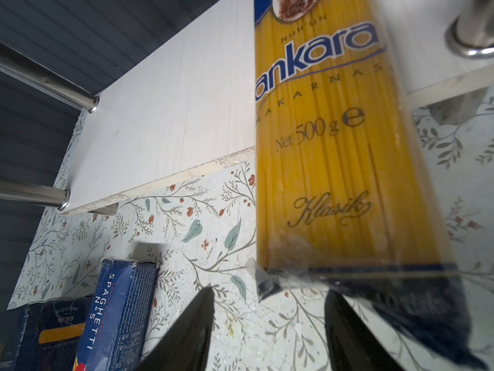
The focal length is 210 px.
(1) how far do my fingers have to go to hit the bag at (337,144), each way
Give it in mm. Answer in JSON. Positive means right and down and forward.
Solution: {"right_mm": 31, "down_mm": -59, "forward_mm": 27}
